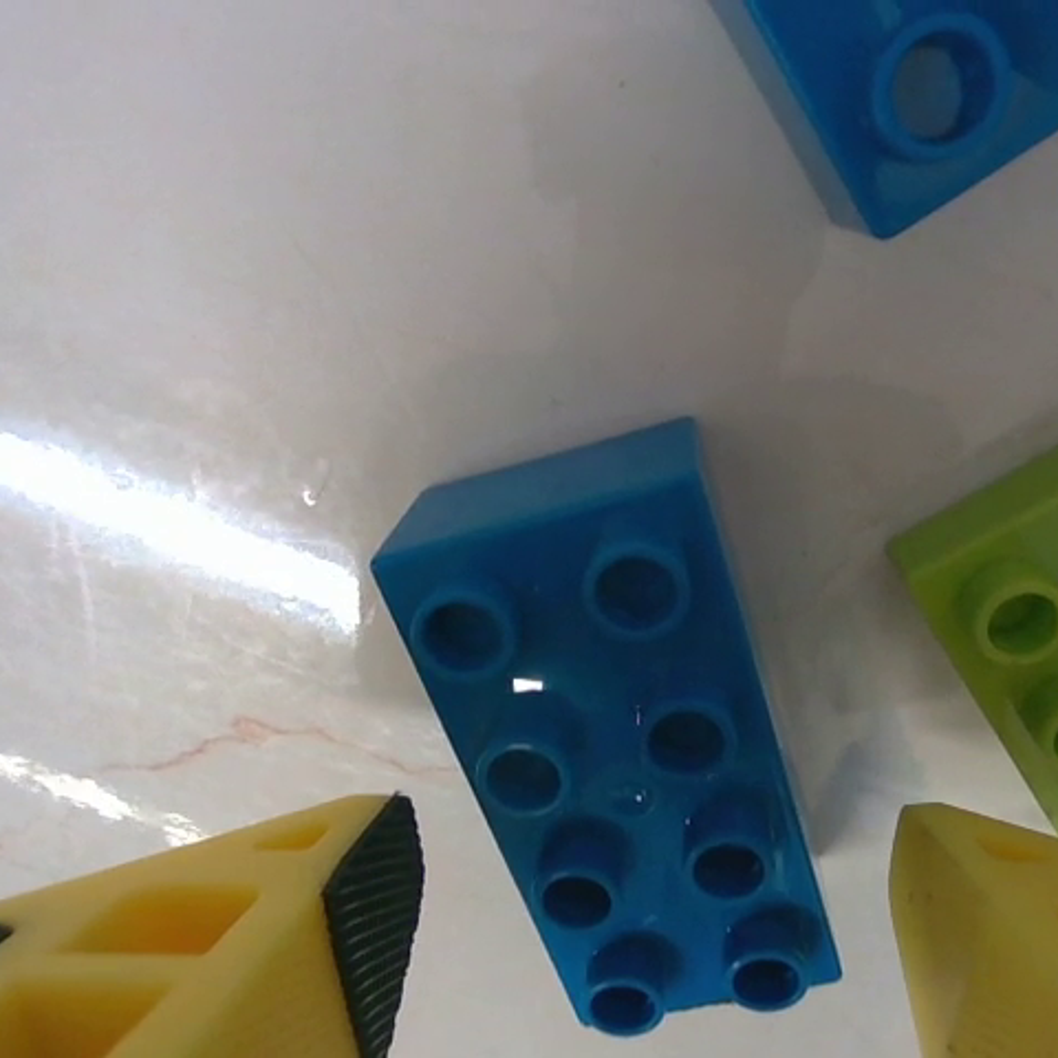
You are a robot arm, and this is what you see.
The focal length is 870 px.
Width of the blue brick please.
3.0 cm.
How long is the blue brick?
6.5 cm.
